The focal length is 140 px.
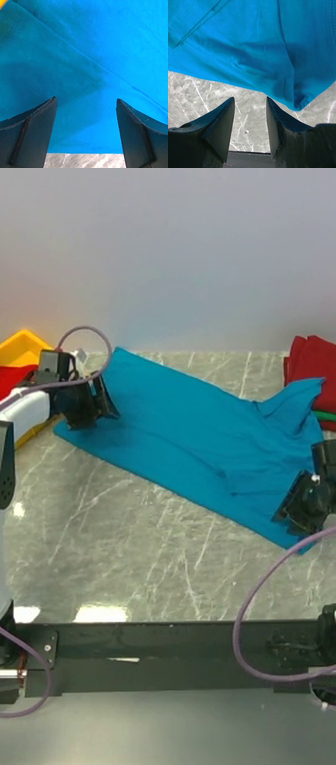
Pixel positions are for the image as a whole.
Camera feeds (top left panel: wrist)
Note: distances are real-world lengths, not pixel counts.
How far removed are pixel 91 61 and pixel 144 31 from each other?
0.339 feet

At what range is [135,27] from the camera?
0.639 feet

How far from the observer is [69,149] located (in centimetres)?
19.7

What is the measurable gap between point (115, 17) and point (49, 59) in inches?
3.99

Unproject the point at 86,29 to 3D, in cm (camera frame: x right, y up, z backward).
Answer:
(0.3, 6.4, -16.1)

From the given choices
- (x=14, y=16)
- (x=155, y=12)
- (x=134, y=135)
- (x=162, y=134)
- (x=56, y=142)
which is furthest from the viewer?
(x=155, y=12)

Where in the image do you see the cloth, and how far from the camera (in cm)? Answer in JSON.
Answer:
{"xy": [102, 42], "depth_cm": 17.6}

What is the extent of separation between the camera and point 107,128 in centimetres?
22.3

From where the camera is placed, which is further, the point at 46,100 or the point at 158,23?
the point at 158,23

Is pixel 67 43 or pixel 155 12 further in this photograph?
pixel 155 12

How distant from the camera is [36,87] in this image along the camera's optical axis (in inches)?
5.96

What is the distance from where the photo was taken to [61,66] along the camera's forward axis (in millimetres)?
158

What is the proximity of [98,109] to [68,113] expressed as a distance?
48 millimetres

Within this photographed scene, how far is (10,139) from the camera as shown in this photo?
6.9 centimetres

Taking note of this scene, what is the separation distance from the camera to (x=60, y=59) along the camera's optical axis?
0.512ft

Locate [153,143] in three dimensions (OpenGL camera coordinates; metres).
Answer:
(0.031, -0.027, -0.058)

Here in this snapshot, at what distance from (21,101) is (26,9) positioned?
0.295 feet

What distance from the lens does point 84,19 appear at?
0.16 meters
